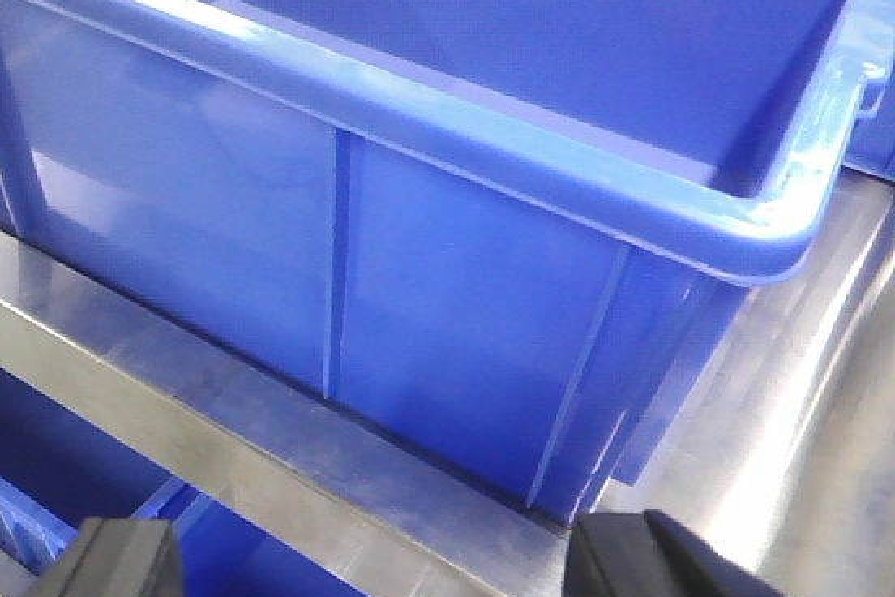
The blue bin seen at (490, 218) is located 0.164 meters from the end effector's fingertips.
